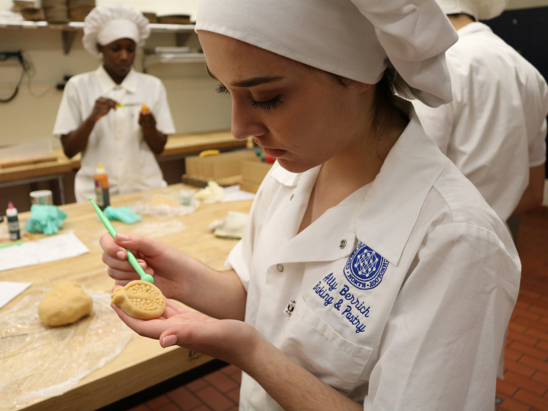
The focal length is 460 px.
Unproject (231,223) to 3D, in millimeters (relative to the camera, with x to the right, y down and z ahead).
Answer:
(-204, 88, 2217)

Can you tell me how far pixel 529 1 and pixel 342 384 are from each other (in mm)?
6066

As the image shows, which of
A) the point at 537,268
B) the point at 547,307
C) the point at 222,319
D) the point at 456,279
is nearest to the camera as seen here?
the point at 456,279

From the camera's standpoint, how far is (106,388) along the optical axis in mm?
1194

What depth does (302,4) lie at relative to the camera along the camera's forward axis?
2.70 feet

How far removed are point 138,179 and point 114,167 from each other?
197 mm

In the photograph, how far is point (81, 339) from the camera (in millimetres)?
1341

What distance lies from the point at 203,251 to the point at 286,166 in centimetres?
116

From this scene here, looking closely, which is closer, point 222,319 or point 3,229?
point 222,319

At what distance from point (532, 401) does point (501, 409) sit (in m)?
0.20

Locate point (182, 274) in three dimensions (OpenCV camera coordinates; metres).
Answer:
(-0.25, 0.19, 1.26)

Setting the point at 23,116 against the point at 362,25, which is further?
the point at 23,116

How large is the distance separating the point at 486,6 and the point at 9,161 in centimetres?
368

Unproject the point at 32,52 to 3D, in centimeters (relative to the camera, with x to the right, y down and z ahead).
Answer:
(-244, -154, 461)

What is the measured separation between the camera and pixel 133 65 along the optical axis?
5.38 metres

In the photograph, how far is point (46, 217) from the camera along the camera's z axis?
2234 millimetres

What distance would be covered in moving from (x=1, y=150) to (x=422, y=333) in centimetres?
397

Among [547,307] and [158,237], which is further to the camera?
[547,307]

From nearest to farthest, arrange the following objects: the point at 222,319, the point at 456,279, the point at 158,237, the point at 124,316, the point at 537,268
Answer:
the point at 456,279 → the point at 124,316 → the point at 222,319 → the point at 158,237 → the point at 537,268

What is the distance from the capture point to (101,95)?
3368 millimetres

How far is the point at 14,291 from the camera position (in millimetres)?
1620

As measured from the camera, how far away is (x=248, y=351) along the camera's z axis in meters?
0.93

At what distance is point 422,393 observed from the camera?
819 millimetres
